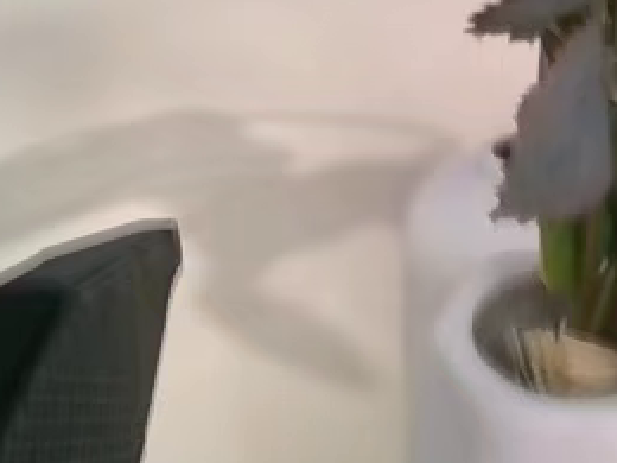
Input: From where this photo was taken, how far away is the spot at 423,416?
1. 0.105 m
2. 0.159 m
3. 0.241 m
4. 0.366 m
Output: 2. 0.159 m
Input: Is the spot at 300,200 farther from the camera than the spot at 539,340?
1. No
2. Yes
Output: 2. Yes
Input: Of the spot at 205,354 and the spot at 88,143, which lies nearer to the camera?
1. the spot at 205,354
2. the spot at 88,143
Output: 1. the spot at 205,354
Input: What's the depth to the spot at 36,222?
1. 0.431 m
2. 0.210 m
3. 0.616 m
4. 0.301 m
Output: 1. 0.431 m
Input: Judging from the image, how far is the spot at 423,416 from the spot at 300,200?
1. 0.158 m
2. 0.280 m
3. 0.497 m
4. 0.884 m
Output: 2. 0.280 m
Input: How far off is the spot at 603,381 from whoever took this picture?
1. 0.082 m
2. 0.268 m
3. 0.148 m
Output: 3. 0.148 m
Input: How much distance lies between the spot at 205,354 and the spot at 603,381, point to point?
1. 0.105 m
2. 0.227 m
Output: 2. 0.227 m
